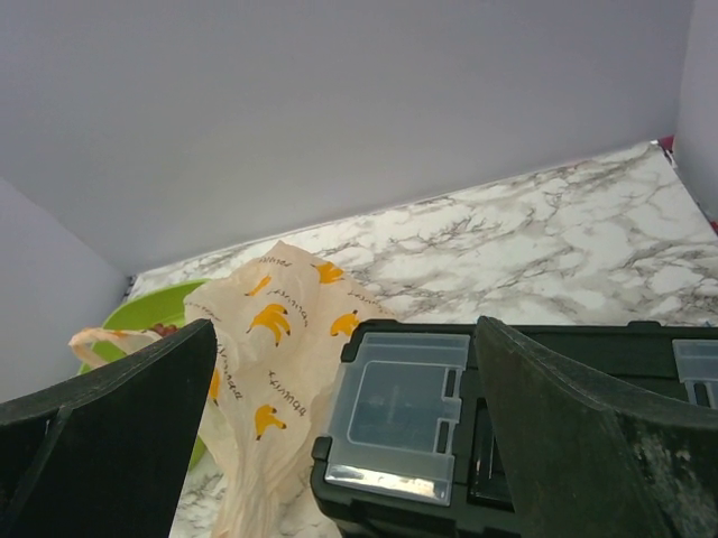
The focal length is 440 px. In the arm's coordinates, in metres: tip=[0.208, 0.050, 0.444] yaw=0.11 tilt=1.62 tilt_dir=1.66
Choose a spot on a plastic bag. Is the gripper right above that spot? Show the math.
Plastic bag: at (285, 313)
Spot straight below the gripper: (474, 506)
Gap right in the image: about -0.197 m
Gap up in the image: about 0.251 m
Image right, in the arm's axes = (cos(yaw), sin(yaw)) = (cos(0.11), sin(0.11)) = (0.994, 0.110)
Image up, in the arm's axes = (-sin(yaw), cos(yaw)) = (-0.110, 0.994)
Move = gap right * image right + gap up * image up = -0.197 * (0.994, 0.110) + 0.251 * (-0.110, 0.994) = (-0.223, 0.228) m
Target = tip + move = (0.208, 0.050) + (-0.223, 0.228) = (-0.015, 0.278) m
Distance to move = sqrt((-0.223)^2 + 0.228^2) = 0.319 m
Lined up (within 0.02 m)? 0.319 >= 0.02, so no
